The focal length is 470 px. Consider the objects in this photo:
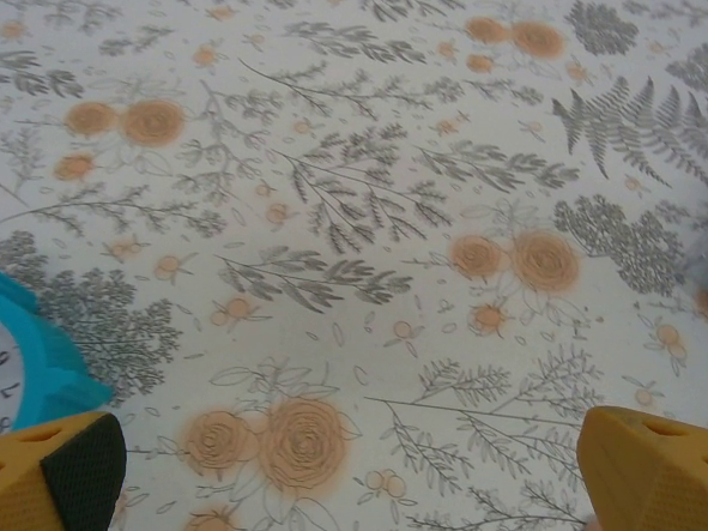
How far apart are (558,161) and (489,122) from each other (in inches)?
2.09

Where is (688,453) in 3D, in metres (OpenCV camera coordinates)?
(0.050, 0.028, 0.071)

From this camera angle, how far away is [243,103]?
315 millimetres

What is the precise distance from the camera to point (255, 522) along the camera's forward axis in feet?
0.702

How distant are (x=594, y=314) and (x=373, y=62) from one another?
0.741 feet

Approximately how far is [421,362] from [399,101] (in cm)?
18.2

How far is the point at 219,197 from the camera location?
28.3 centimetres

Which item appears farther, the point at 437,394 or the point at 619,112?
the point at 619,112

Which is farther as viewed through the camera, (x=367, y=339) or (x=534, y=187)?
(x=534, y=187)

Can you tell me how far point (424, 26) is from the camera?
0.362 metres

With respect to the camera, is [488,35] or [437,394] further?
[488,35]

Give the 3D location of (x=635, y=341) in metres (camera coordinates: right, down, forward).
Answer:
(0.158, 0.042, 0.269)

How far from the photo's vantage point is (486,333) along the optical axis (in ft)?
0.861

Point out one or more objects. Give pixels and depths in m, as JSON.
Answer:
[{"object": "turquoise clock", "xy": [16, 354], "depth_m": 0.209}]

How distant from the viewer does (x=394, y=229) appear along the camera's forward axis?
0.285m

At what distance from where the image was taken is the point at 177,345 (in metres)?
0.244

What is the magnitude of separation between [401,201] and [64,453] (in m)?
0.241

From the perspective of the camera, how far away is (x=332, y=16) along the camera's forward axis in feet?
1.177
